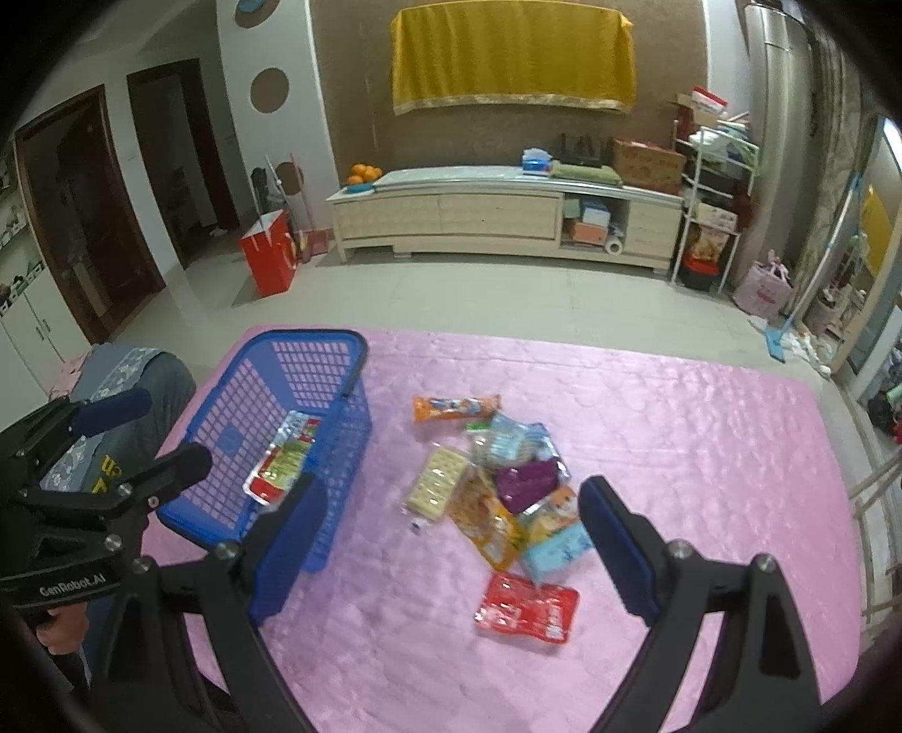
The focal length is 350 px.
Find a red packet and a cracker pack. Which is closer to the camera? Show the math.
Red packet: at (527, 612), depth ≈ 26.6 cm
Cracker pack: at (437, 485), depth ≈ 36.1 cm
Compare the depths: 26.6 < 36.1
Answer: red packet
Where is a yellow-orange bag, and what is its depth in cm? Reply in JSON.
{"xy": [488, 522], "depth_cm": 31.2}
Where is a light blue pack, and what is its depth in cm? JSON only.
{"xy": [556, 550], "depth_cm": 28.1}
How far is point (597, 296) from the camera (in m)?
1.355
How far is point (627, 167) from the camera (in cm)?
117.5
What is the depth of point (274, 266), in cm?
150.8
